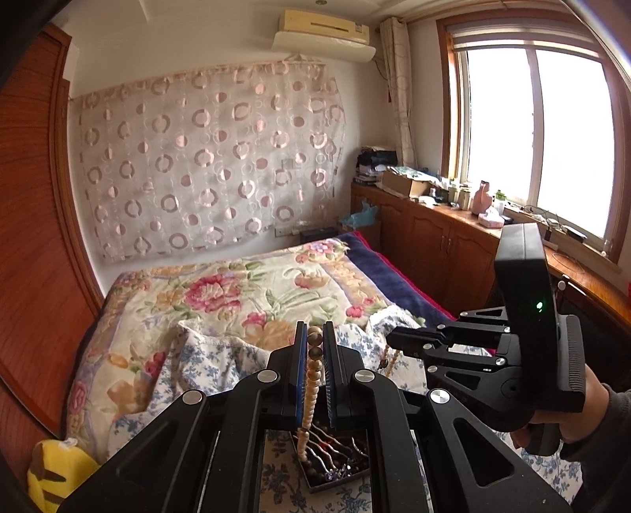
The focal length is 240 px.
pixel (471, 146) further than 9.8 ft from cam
No
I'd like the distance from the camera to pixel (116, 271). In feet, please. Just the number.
5.2
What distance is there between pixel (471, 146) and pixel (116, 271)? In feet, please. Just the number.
10.3
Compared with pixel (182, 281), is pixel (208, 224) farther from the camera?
Yes
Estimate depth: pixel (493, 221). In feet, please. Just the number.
3.6
